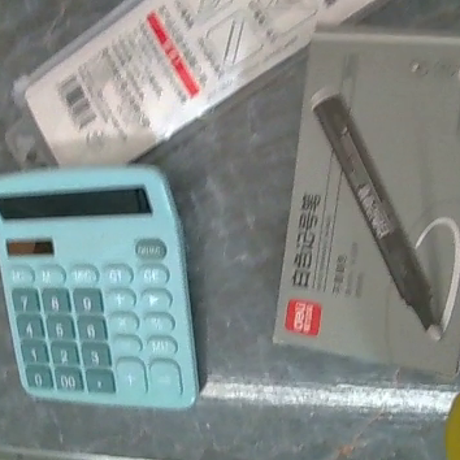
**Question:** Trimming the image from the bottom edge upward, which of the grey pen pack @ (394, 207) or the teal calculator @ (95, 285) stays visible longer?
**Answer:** The grey pen pack.

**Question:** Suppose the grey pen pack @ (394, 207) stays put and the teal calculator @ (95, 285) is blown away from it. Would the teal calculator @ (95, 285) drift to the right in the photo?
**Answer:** No.

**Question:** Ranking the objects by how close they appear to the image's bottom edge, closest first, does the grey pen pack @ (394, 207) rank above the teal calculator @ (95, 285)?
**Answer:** No.

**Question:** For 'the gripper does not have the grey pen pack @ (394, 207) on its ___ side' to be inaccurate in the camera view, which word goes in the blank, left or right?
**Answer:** Right.

